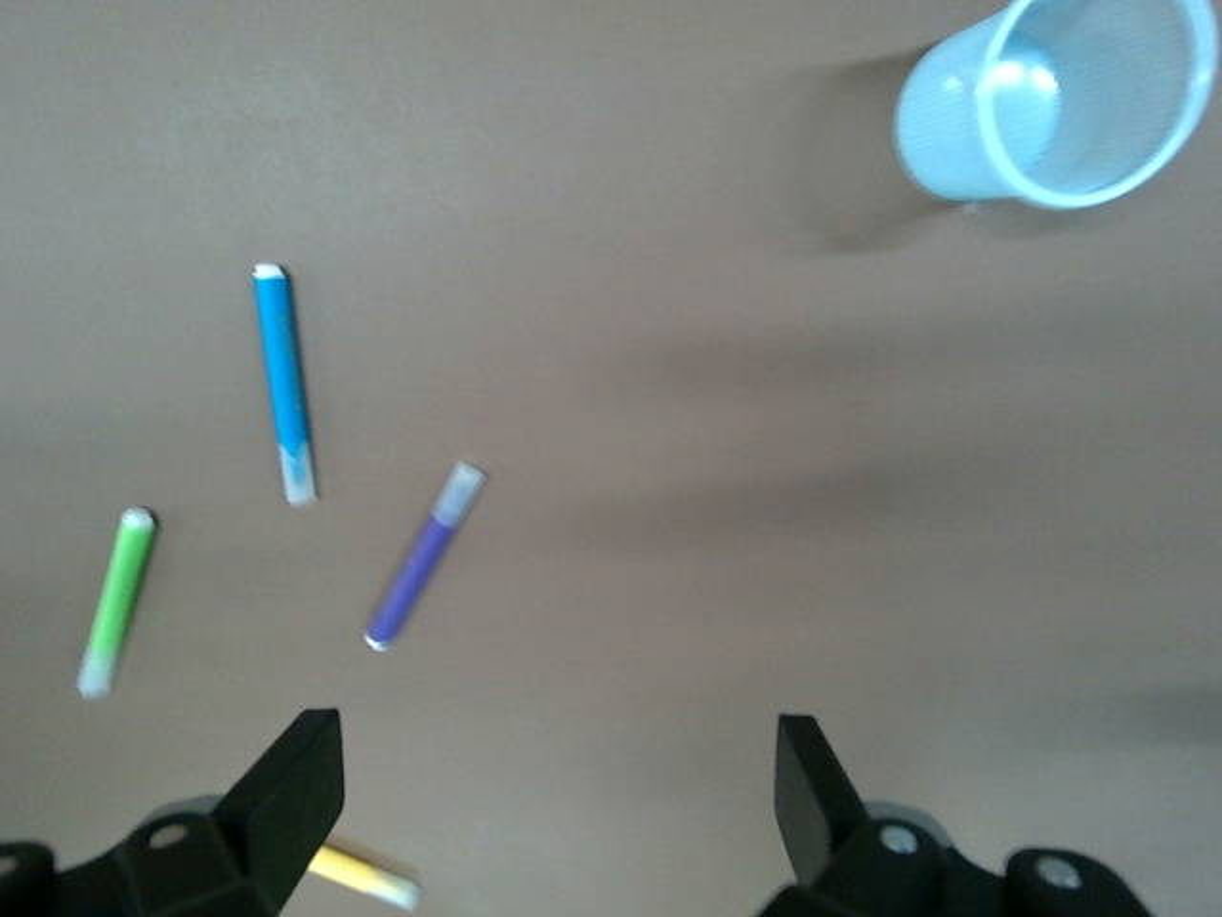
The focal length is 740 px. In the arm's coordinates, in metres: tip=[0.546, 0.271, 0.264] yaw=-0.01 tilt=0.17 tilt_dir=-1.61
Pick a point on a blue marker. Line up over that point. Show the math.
Blue marker: pixel (273, 300)
Going straight down, the gripper lands at: (594, 432)
Offset right in the picture ≈ -0.169 m
Offset up in the picture ≈ 0.078 m
Picture right, in the arm's axes = (cos(yaw), sin(yaw)) = (cos(-0.01), sin(-0.01)) = (1.000, -0.010)
Picture up, in the arm's axes = (-sin(yaw), cos(yaw)) = (0.010, 1.000)
Move = offset right × picture right + offset up × picture up = -0.169 × (1.000, -0.010) + 0.078 × (0.010, 1.000) = (-0.168, 0.080) m
Goal = tip + move = (0.546, 0.271) + (-0.168, 0.080) = (0.378, 0.351) m
Length of the move = √((-0.168)² + 0.080²) = 0.186 m
Already lined up (within 0.02 m)? 0.186 ≥ 0.02, so no
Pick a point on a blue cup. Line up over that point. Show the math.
Blue cup: pixel (1054, 104)
Going straight down, the gripper lands at: (594, 432)
Offset right in the picture ≈ 0.235 m
Offset up in the picture ≈ 0.169 m
Picture right, in the arm's axes = (cos(yaw), sin(yaw)) = (cos(-0.01), sin(-0.01)) = (1.000, -0.010)
Picture up, in the arm's axes = (-sin(yaw), cos(yaw)) = (0.010, 1.000)
Move = offset right × picture right + offset up × picture up = 0.235 × (1.000, -0.010) + 0.169 × (0.010, 1.000) = (0.237, 0.167) m
Goal = tip + move = (0.546, 0.271) + (0.237, 0.167) = (0.783, 0.438) m
Length of the move = √(0.237² + 0.167²) = 0.290 m
Already lined up (within 0.02 m)? 0.290 ≥ 0.02, so no
